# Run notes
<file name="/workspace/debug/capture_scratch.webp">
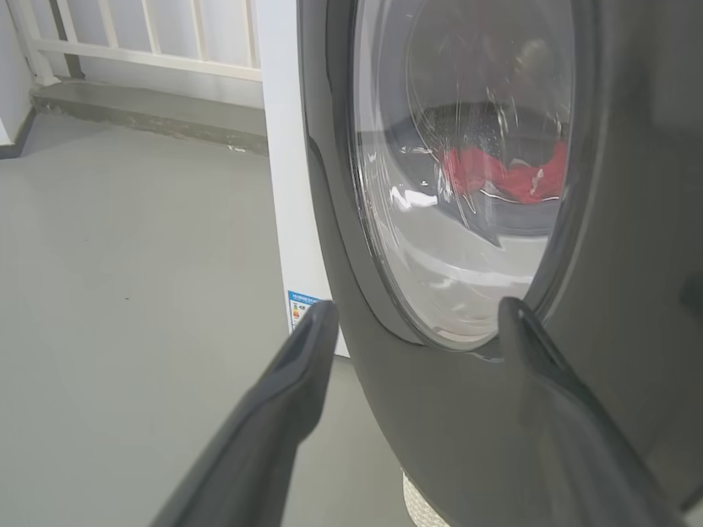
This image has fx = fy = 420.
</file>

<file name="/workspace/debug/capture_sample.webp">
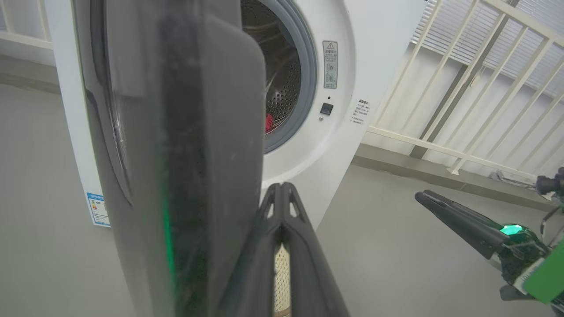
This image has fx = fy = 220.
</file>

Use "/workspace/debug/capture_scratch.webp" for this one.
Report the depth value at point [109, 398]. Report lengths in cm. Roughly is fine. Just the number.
66
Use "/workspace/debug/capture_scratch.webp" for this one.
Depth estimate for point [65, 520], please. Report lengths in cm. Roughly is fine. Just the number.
52
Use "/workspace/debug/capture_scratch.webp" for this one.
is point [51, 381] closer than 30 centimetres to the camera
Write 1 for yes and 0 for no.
0
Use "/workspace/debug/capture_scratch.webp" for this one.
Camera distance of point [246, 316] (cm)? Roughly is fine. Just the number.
80
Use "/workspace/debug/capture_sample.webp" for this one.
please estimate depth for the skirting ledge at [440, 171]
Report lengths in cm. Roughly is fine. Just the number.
139
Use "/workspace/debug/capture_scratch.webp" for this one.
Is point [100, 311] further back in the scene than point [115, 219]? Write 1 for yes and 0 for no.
0
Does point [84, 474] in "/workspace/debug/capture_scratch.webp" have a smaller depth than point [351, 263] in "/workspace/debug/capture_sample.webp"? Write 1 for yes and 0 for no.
1
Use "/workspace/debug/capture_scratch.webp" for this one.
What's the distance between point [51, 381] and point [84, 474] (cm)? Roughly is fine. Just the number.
19
